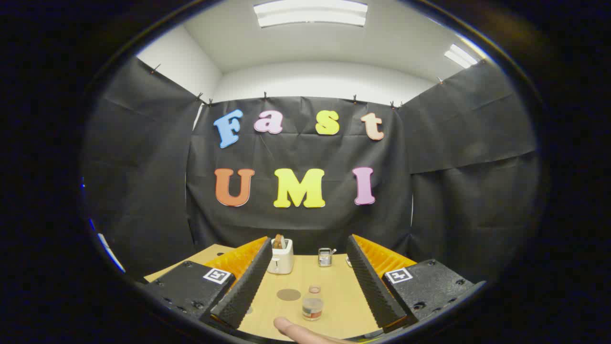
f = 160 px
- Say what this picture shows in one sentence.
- A fisheye view shows two gripper jaws over a wooden table with a few small items, in front of a black backdrop with colourful letters.
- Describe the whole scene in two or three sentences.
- Two dark gripper jaws with orange parts and square markers reach over a light wooden table holding a white toaster-like item, a flat brown disc and a small jar. A person's finger pokes in at the bottom. Behind the table, black fabric covers the walls and displays large colourful letters under a white ceiling with lights.
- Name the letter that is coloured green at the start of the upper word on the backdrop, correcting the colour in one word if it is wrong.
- Blue
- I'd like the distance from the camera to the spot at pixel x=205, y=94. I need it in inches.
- 49 inches
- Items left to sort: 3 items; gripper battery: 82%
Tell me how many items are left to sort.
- 3 items left
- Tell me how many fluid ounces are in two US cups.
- Two US cups hold 16 US fluid ounces.
